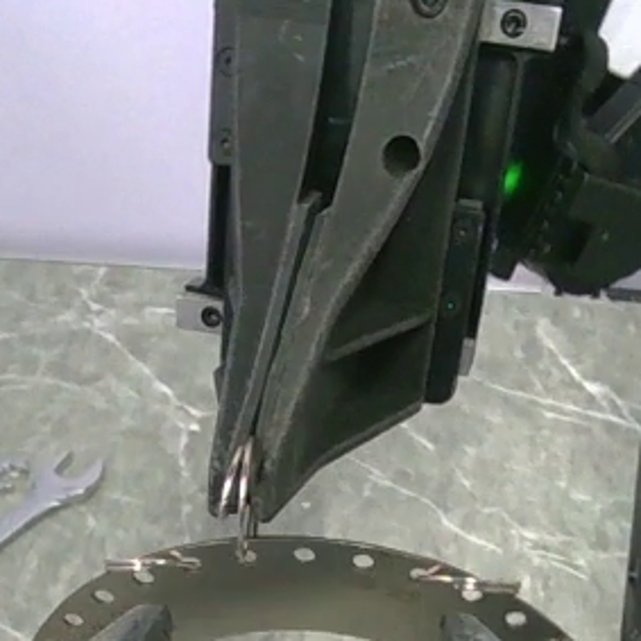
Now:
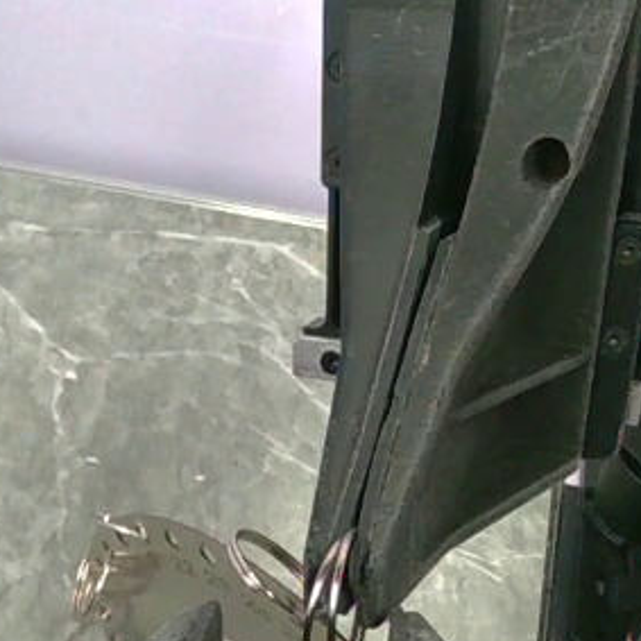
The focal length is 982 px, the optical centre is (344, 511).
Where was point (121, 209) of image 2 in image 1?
hidden
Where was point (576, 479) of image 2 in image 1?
out of view
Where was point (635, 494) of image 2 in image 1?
out of view
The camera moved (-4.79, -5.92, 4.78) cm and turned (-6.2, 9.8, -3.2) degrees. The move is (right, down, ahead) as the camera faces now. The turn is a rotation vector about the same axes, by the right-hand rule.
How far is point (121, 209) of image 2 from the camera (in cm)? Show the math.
Same point in image 1: hidden, so can't triangulate
Estimated depth ≈ 74.3 cm
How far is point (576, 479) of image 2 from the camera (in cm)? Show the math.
Same point in image 1: out of view, so can't triangulate
Estimated depth ≈ 59.8 cm
